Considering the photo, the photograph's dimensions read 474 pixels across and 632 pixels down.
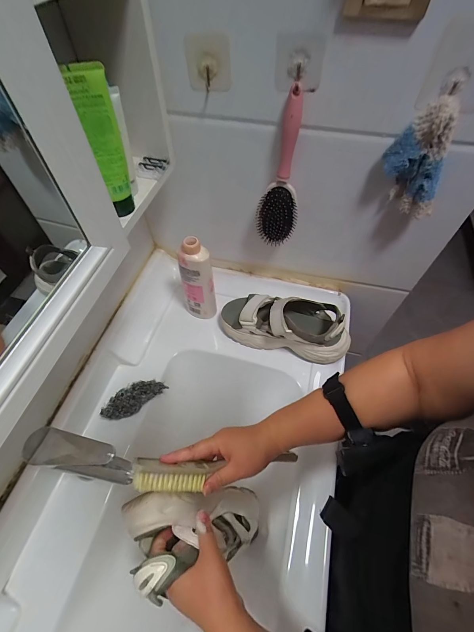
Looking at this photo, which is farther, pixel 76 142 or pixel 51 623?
pixel 51 623

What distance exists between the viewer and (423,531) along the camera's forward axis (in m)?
0.233

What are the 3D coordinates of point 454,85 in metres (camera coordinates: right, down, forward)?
(0.262, -0.278, 0.356)

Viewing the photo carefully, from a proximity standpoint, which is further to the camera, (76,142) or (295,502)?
(295,502)

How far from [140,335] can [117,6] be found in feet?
1.594

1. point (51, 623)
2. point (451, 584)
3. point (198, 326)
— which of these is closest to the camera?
point (451, 584)

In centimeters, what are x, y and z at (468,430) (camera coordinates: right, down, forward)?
(18.6, 9.2, 23.8)

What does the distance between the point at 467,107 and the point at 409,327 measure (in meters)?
1.250

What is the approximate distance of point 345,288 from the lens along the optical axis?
68.2 centimetres

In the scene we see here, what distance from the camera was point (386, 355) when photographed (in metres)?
0.374

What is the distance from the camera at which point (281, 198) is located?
475mm

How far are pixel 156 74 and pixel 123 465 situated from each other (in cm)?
49.9

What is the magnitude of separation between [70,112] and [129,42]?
191 millimetres

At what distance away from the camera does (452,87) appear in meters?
0.359

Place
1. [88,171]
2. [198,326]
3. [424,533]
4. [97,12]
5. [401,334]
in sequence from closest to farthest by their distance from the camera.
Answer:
1. [424,533]
2. [88,171]
3. [97,12]
4. [198,326]
5. [401,334]

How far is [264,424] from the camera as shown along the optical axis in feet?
1.320

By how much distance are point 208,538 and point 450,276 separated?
1750 millimetres

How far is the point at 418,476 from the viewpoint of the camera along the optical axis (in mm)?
261

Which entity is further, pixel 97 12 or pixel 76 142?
pixel 97 12

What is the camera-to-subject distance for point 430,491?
245 millimetres

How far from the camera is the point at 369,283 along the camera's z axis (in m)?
0.654

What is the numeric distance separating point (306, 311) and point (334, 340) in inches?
3.19

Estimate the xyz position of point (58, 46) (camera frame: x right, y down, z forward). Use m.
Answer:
(-0.213, -0.322, 0.354)
